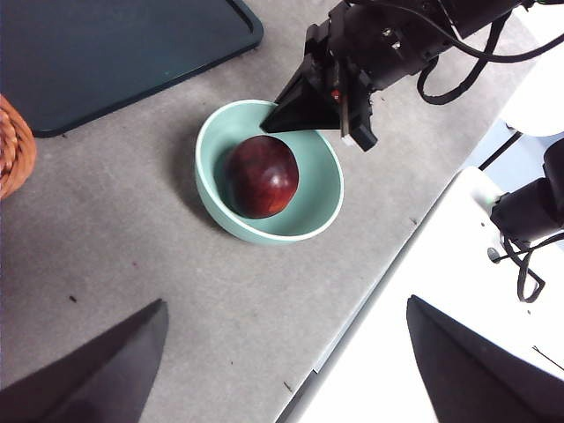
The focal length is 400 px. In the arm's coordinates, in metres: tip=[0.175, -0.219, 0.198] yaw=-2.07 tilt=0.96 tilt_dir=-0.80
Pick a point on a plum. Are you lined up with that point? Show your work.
Plum: at (260, 176)
Spot straight below the gripper: (185, 386)
Offset right in the image: about 0.026 m
Offset up in the image: about 0.136 m
Image right, in the arm's axes = (cos(yaw), sin(yaw)) = (cos(-2.07), sin(-2.07)) = (-0.479, -0.878)
Image up, in the arm's axes = (-sin(yaw), cos(yaw)) = (0.878, -0.479)
Move = offset right * image right + offset up * image up = 0.026 * (-0.479, -0.878) + 0.136 * (0.878, -0.479) = (0.107, -0.088) m
Goal = tip + move = (0.175, -0.219) + (0.107, -0.088) = (0.282, -0.307) m
Distance to move = sqrt(0.107^2 + (-0.088)^2) = 0.139 m
Lined up (within 0.02 m)? 0.139 >= 0.02, so no
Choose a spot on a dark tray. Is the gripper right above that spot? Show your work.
Dark tray: at (106, 62)
Spot straight below the gripper: (185, 386)
Offset right in the image: about -0.101 m
Offset up in the image: about 0.241 m
Image right, in the arm's axes = (cos(yaw), sin(yaw)) = (cos(-2.07), sin(-2.07)) = (-0.479, -0.878)
Image up, in the arm's axes = (-sin(yaw), cos(yaw)) = (0.878, -0.479)
Move = offset right * image right + offset up * image up = -0.101 * (-0.479, -0.878) + 0.241 * (0.878, -0.479) = (0.260, -0.027) m
Goal = tip + move = (0.175, -0.219) + (0.260, -0.027) = (0.435, -0.246) m
Distance to move = sqrt(0.260^2 + (-0.027)^2) = 0.261 m
Lined up (within 0.02 m)? 0.261 >= 0.02, so no
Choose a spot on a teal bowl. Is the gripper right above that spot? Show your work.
Teal bowl: at (319, 189)
Spot straight below the gripper: (185, 386)
Offset right in the image: about 0.087 m
Offset up in the image: about 0.154 m
Image right, in the arm's axes = (cos(yaw), sin(yaw)) = (cos(-2.07), sin(-2.07)) = (-0.479, -0.878)
Image up, in the arm's axes = (-sin(yaw), cos(yaw)) = (0.878, -0.479)
Move = offset right * image right + offset up * image up = 0.087 * (-0.479, -0.878) + 0.154 * (0.878, -0.479) = (0.094, -0.150) m
Goal = tip + move = (0.175, -0.219) + (0.094, -0.150) = (0.269, -0.369) m
Distance to move = sqrt(0.094^2 + (-0.150)^2) = 0.177 m
Lined up (within 0.02 m)? 0.177 >= 0.02, so no
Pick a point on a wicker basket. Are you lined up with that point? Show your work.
Wicker basket: at (11, 145)
Spot straight below the gripper: (185, 386)
Offset right in the image: about -0.120 m
Offset up in the image: about 0.105 m
Image right, in the arm's axes = (cos(yaw), sin(yaw)) = (cos(-2.07), sin(-2.07)) = (-0.479, -0.878)
Image up, in the arm's axes = (-sin(yaw), cos(yaw)) = (0.878, -0.479)
Move = offset right * image right + offset up * image up = -0.120 * (-0.479, -0.878) + 0.105 * (0.878, -0.479) = (0.150, 0.055) m
Goal = tip + move = (0.175, -0.219) + (0.150, 0.055) = (0.325, -0.164) m
Distance to move = sqrt(0.150^2 + 0.055^2) = 0.160 m
Lined up (within 0.02 m)? 0.160 >= 0.02, so no
